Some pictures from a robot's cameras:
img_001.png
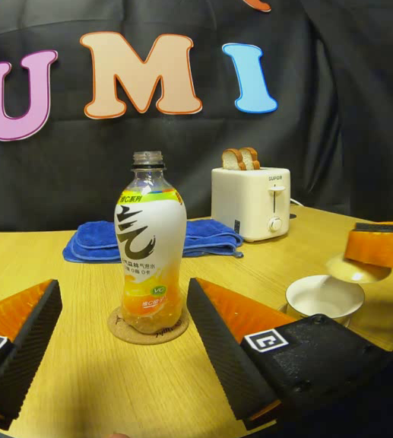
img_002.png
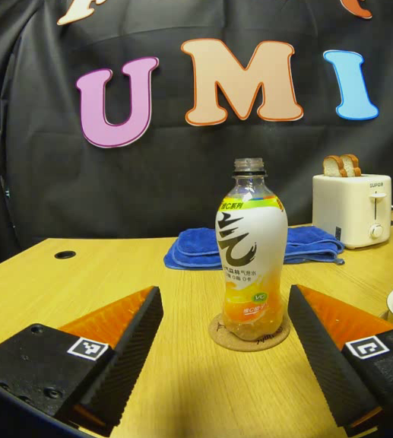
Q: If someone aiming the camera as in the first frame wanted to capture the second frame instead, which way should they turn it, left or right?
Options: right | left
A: left
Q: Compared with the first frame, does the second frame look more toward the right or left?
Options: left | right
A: left
